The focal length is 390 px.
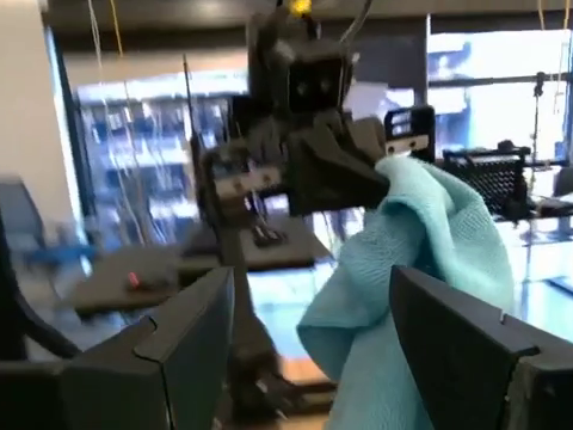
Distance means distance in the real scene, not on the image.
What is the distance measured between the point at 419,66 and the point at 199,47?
1.99m

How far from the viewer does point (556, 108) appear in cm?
367.3

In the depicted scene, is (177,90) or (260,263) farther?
(177,90)

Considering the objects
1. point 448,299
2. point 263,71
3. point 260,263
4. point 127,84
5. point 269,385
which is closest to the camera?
point 448,299

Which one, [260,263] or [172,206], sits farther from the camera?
[172,206]

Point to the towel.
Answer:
[417, 263]

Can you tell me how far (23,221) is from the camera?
3.01 metres

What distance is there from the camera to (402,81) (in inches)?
138.95

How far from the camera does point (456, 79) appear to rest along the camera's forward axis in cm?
353.8

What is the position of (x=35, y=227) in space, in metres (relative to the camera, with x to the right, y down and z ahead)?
(-2.019, 0.101, 3.055)

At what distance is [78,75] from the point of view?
134.25 inches

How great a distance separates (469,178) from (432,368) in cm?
243.4

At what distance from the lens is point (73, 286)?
1181 mm

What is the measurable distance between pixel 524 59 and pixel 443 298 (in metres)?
4.33

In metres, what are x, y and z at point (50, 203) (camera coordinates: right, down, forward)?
(-2.040, -0.098, 3.296)

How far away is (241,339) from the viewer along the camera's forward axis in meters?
0.63

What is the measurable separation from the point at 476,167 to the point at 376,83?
5.348 feet

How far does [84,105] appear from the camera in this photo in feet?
11.29
